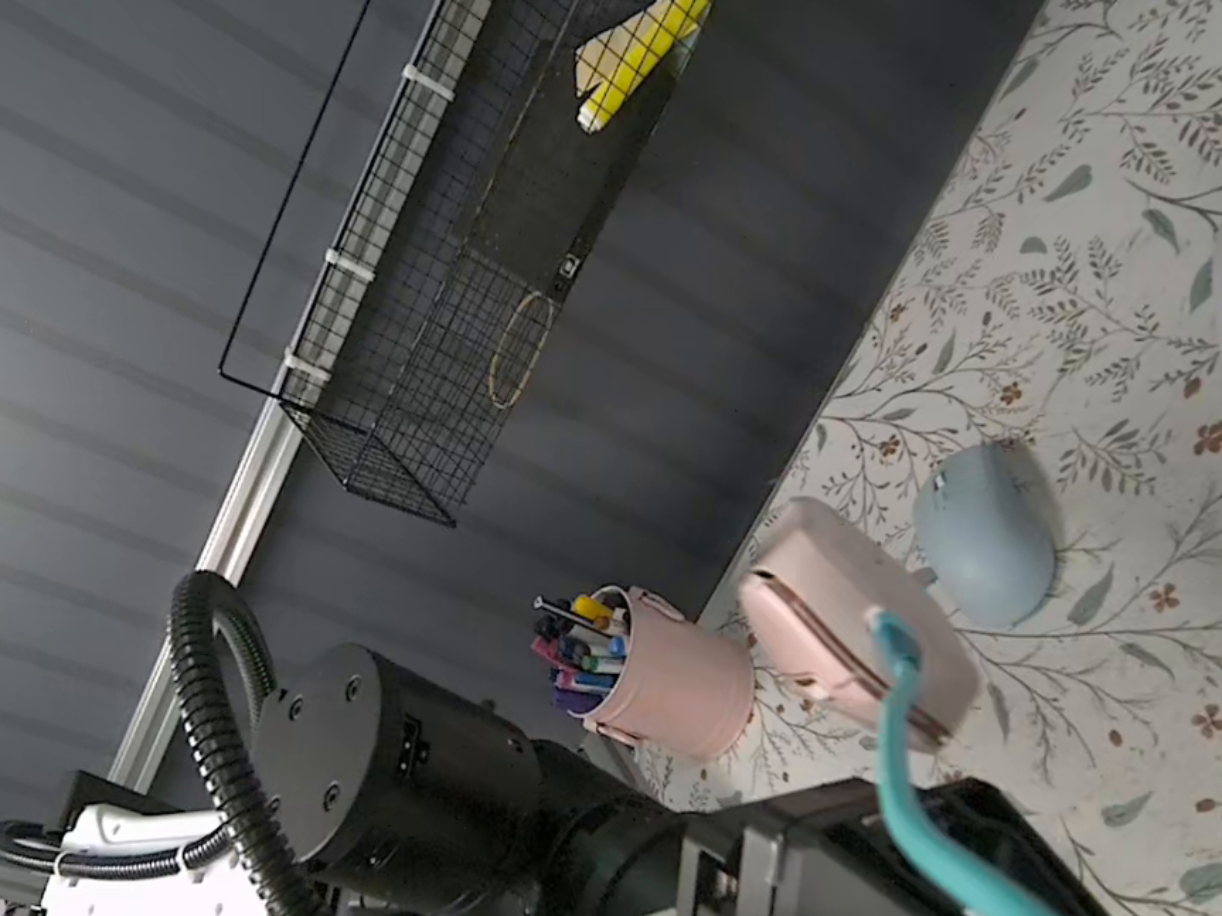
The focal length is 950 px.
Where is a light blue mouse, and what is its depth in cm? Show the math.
Position in the image: (981, 530)
Endpoints: (952, 457), (1015, 624)
Size in pixels = sqrt((1015 - 952)^2 + (624 - 457)^2) = 178 px
True size: about 9.9 cm
Depth = focal length * true size / size in pixels = 950 * 9.9 / 178 = 52.8 cm
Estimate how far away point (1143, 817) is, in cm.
44.5
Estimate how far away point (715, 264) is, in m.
0.75
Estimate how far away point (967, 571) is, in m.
0.54
